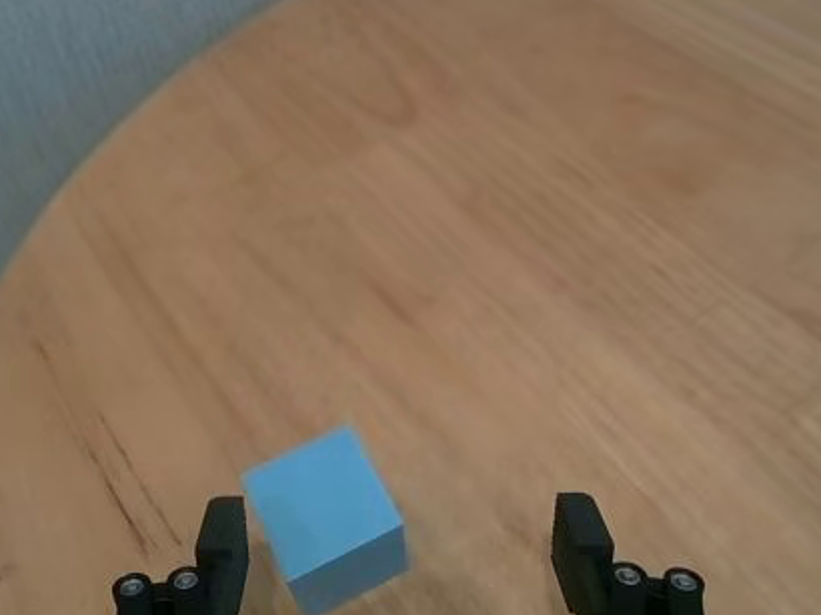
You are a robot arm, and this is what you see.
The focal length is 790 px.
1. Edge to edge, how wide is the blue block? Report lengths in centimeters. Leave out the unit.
2.9
